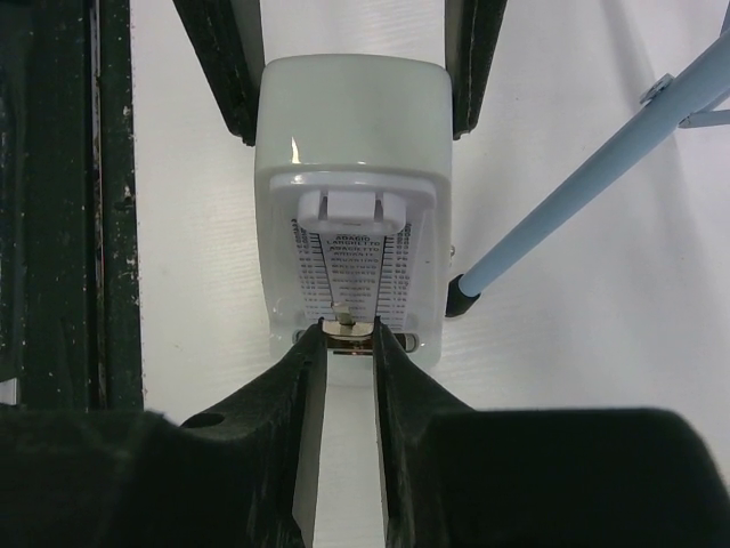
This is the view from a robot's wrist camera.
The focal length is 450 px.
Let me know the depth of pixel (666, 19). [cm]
30.3 centimeters
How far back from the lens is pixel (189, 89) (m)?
0.313 meters
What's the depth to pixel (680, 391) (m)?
0.258 meters
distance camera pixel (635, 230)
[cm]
27.7 centimeters
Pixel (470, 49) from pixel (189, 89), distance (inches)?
11.1 inches
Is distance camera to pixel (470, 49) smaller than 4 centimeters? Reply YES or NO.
NO
